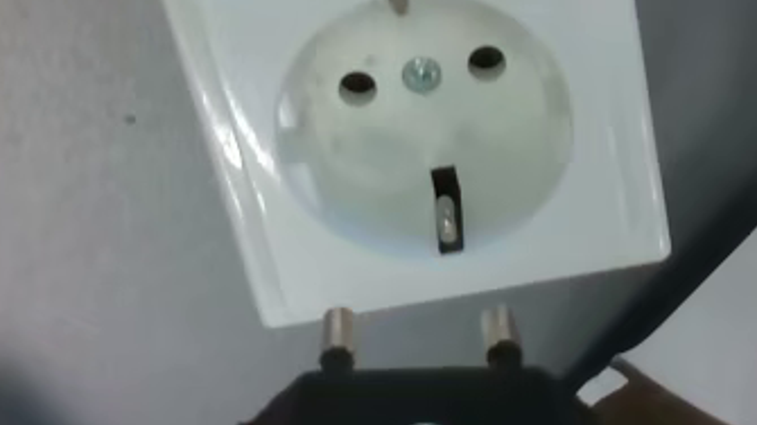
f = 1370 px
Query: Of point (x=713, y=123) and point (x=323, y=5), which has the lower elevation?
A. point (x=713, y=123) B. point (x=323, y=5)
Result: A
